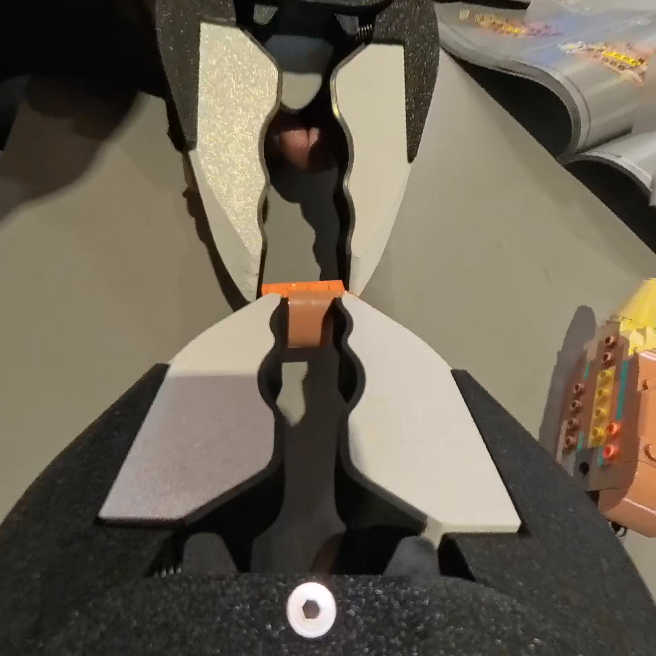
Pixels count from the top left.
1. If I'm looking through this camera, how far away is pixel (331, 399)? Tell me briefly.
The camera is separated from pixel (331, 399) by 17.8 centimeters.
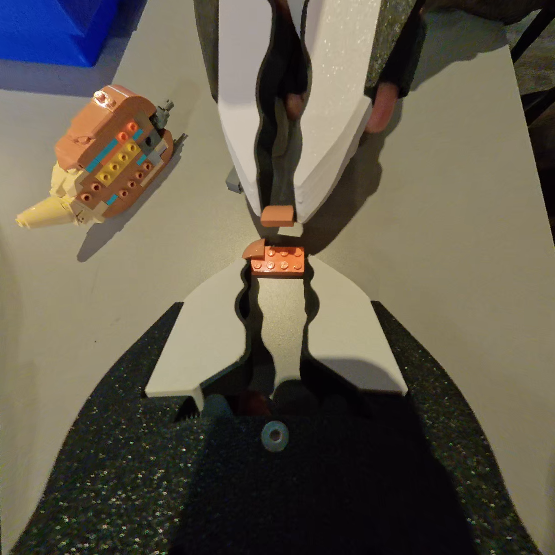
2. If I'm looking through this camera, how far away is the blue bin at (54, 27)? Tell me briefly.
The camera is separated from the blue bin at (54, 27) by 16.7 centimeters.
